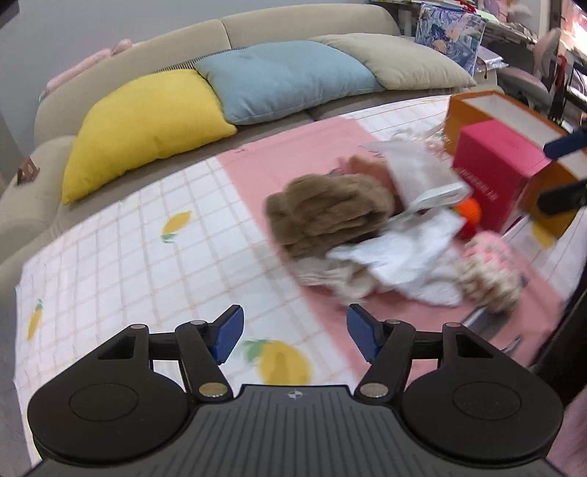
- How far does the camera sit from the brown plush at (318, 212)? Give it in metres. Just the number.
= 0.254
- How long is the brown plush at (318, 212), as best you can tell? Give it in metres. Just the number.
= 0.122
- What depth does the camera see the pink cloth at (259, 168) at? Give it in metres. Just the number.
= 0.461
